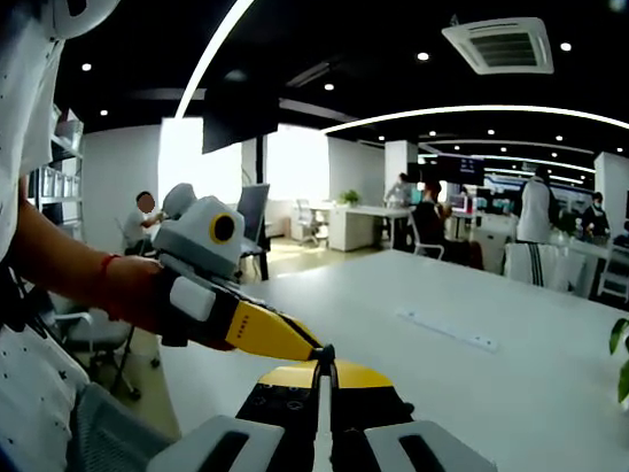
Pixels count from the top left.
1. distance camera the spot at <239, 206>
Approx. 114.0 cm.
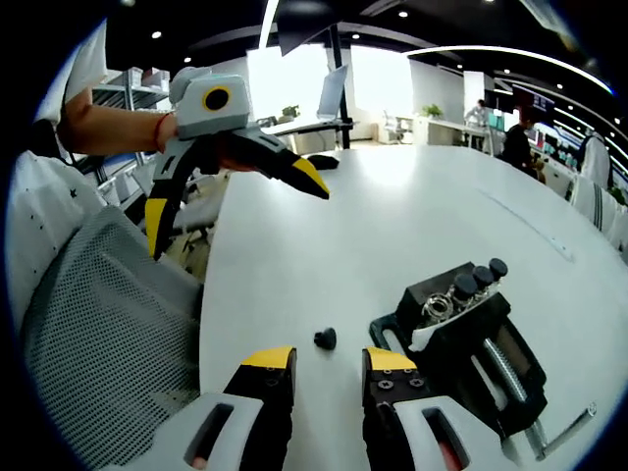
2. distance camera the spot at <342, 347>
Approx. 16.0 cm.
